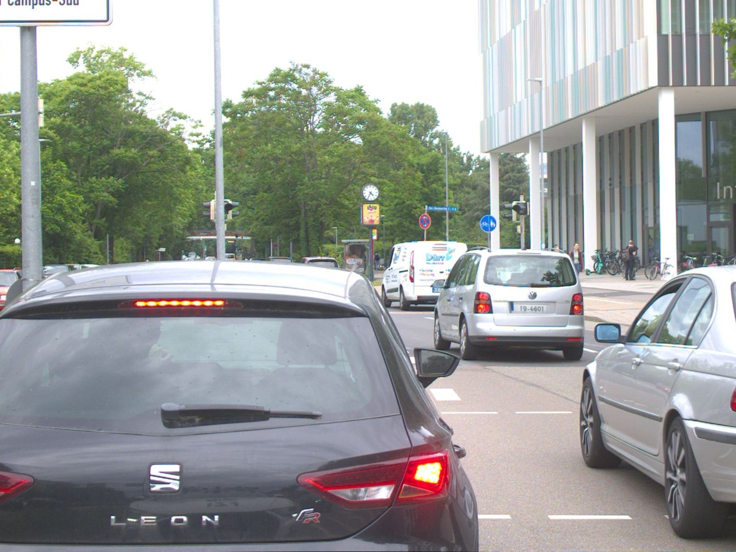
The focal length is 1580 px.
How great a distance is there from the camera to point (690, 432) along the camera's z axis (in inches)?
324

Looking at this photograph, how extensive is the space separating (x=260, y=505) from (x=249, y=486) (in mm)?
95

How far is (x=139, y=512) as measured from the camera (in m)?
4.07

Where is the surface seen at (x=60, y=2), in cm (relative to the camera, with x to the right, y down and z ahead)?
(-312, -276, 1593)

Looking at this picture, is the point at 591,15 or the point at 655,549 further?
the point at 591,15

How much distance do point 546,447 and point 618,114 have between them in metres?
69.3

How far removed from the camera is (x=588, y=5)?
262 ft

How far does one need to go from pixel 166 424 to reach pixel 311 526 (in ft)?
1.51

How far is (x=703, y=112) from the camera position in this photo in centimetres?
7995

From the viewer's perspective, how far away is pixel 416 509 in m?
4.26

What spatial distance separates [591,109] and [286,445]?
77.4 metres

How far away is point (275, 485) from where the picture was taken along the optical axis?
4.07m

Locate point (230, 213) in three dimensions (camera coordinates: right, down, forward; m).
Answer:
(-3.69, -1.66, 42.10)

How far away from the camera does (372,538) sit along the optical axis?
414 cm

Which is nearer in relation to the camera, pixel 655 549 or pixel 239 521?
pixel 239 521

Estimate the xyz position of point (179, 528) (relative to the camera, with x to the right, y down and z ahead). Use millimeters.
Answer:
(-494, 657, 4118)

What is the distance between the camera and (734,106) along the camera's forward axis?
77329 mm

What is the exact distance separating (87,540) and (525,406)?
11.9 m

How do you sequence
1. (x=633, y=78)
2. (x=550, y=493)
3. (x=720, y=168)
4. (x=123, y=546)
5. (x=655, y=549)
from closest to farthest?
(x=123, y=546), (x=655, y=549), (x=550, y=493), (x=633, y=78), (x=720, y=168)

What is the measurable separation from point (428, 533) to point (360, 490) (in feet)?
0.79

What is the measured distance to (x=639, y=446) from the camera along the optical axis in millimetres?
9701

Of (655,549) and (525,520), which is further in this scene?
(525,520)

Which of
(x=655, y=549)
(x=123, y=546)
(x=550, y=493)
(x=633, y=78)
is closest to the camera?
(x=123, y=546)
